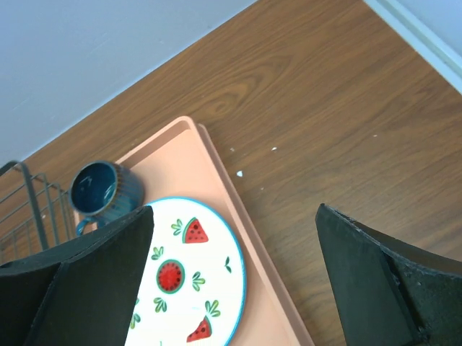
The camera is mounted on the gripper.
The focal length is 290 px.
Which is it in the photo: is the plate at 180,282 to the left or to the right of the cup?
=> right
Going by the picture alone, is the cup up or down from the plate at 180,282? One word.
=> up
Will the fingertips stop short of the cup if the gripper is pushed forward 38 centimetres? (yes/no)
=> No.
